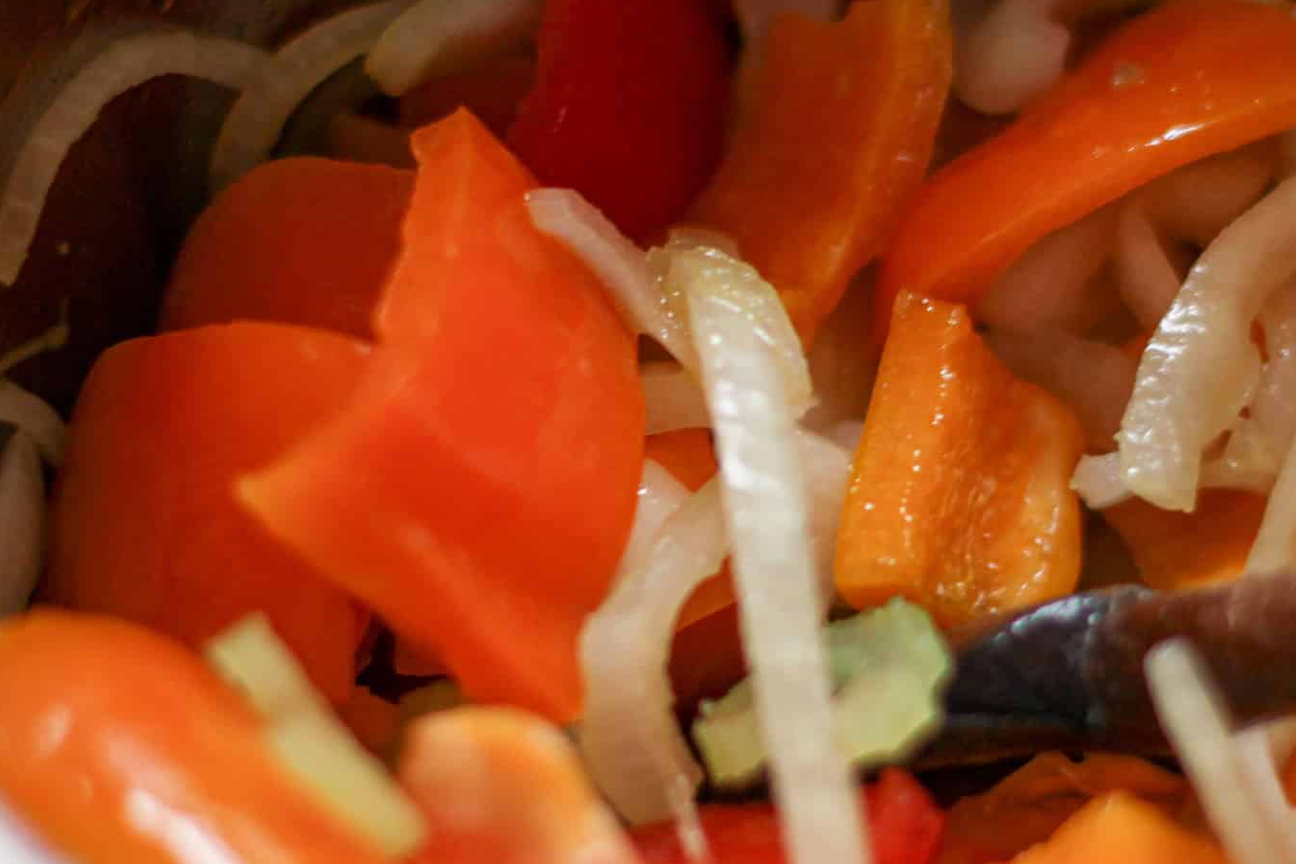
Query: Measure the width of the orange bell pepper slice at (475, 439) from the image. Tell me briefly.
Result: Around 3.6 centimeters, I'd say.
